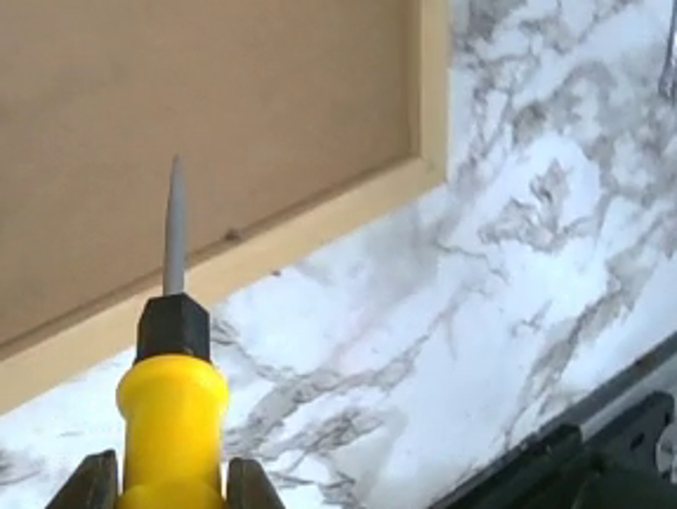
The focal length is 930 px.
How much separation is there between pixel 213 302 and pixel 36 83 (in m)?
0.090

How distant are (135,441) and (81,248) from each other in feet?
0.389

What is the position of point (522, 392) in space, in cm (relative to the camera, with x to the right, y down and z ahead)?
(8.9, 6.8, 46.3)

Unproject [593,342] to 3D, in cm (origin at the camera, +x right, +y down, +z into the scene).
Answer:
(13.3, 4.8, 50.8)

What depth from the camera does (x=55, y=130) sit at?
232 mm

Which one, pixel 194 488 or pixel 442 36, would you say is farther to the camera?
pixel 442 36

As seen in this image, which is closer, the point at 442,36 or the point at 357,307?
the point at 442,36

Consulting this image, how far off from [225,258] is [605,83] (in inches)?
10.31

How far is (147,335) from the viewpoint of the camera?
0.158 meters

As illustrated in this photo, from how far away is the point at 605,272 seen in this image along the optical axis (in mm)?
506

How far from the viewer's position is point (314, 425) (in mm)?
355

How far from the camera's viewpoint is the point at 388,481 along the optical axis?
0.395m

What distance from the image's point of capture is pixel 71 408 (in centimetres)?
27.2

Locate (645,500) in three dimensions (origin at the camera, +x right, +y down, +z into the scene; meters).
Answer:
(0.153, 0.124, 0.474)

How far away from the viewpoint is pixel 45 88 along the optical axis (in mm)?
228

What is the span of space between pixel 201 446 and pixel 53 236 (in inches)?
4.69

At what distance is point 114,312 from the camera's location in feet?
0.844

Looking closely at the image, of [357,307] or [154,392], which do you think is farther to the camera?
[357,307]

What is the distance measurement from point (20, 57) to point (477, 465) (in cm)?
30.5

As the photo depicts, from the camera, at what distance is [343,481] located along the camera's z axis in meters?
0.373

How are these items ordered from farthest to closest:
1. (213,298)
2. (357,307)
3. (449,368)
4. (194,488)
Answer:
(449,368), (357,307), (213,298), (194,488)

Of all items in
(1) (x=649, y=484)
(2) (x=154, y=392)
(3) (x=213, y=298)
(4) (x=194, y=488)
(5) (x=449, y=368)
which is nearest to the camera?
(4) (x=194, y=488)

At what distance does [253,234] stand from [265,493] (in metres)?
0.177
